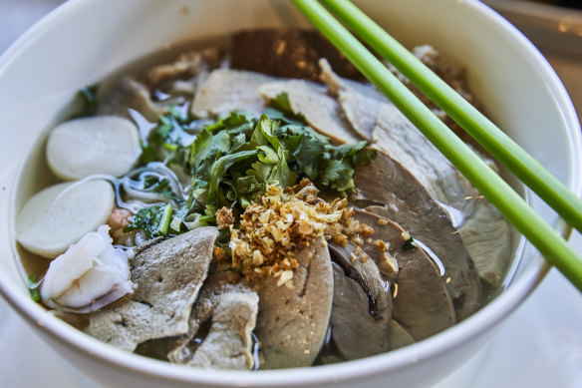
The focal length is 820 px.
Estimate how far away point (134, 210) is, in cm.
25.9
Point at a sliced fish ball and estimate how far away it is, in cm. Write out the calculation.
Position in the image: (63, 215)
Endpoints: (18, 240), (112, 189)
Apparent size = √((112 - 18)² + (240 - 189)²) = 107 px
True size ≈ 3.3 cm
Depth = focal length × true size / apparent size = 820 × 3.3 / 107 = 25.3 cm
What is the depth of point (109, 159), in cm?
27.2
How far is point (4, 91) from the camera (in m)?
0.248
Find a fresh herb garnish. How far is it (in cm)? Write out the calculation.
Position in the image: (242, 163)
Endpoints: (152, 181), (366, 143)
Apparent size = √((366 - 152)² + (181 - 143)²) = 217 px
True size ≈ 6.4 cm
Depth = focal length × true size / apparent size = 820 × 6.4 / 217 = 24.2 cm
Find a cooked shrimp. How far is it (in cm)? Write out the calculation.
Position in the image: (87, 274)
Endpoints: (44, 302), (123, 251)
Apparent size = √((123 - 44)² + (302 - 251)²) = 94 px
True size ≈ 2.5 cm
Depth = focal length × true size / apparent size = 820 × 2.5 / 94 = 21.8 cm
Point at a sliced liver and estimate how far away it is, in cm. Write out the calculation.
Position in the image: (296, 310)
Endpoints: (275, 368), (322, 237)
Apparent size = √((322 - 275)² + (368 - 237)²) = 139 px
True size ≈ 3.5 cm
Depth = focal length × true size / apparent size = 820 × 3.5 / 139 = 20.6 cm
